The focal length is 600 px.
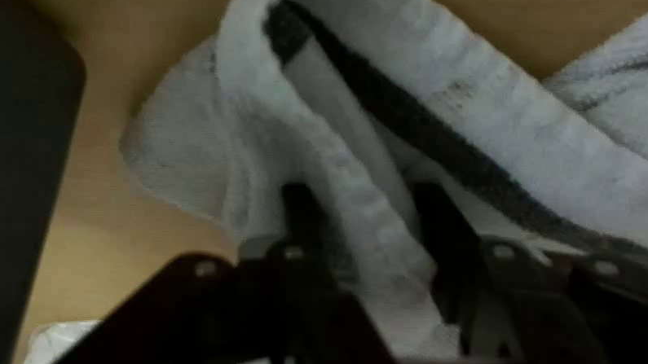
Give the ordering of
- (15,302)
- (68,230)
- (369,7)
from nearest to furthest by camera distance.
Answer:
1. (15,302)
2. (369,7)
3. (68,230)

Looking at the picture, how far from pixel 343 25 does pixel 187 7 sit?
0.136 feet

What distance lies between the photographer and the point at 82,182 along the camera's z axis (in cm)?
22.9

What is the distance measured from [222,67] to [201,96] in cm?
2.1

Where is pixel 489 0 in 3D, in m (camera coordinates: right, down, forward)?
(0.040, -0.045, 0.152)

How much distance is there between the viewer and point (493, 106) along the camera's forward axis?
16.2 centimetres

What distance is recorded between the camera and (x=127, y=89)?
7.16 inches

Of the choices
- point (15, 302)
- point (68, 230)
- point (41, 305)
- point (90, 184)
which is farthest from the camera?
point (41, 305)

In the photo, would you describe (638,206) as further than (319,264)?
Yes

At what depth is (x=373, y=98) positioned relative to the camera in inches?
6.75

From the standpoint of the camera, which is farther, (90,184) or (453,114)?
(90,184)

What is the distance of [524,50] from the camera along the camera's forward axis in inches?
6.58

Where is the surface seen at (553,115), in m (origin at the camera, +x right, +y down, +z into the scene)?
(0.057, -0.017, 0.157)

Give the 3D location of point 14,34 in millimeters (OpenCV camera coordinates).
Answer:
(-76, -36, 139)

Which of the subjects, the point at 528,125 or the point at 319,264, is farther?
the point at 528,125

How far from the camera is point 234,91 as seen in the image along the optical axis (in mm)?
139

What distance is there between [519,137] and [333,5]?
5.9 cm

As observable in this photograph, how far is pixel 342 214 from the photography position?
0.146 meters

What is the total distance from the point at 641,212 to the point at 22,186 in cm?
14.5

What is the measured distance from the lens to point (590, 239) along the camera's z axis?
166 mm

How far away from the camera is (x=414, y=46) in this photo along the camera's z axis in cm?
15.8

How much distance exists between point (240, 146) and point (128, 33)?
0.047m
